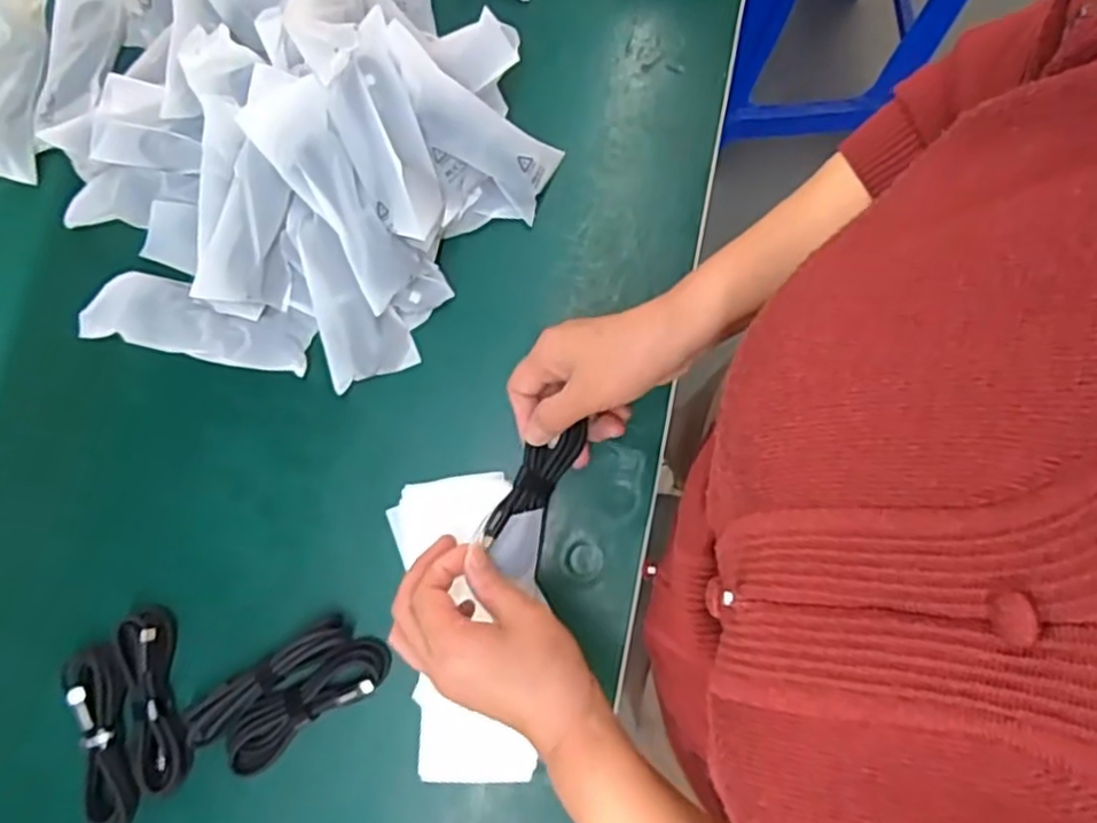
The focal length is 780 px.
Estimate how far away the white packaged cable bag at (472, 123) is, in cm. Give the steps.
Edges: (385, 42), (551, 175)
Physical span ≈ 14.4 cm
Apparent span = √((551 − 385)² + (175 − 42)²) = 213 px
Depth = focal length × physical span / apparent span = 780 × 14.4 / 213 = 52.7 cm
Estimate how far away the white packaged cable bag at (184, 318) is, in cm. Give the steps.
Edges: (91, 299), (311, 342)
Physical span ≈ 15.7 cm
Apparent span = √((311 − 91)² + (342 − 299)²) = 224 px
Depth = focal length × physical span / apparent span = 780 × 15.7 / 224 = 54.7 cm
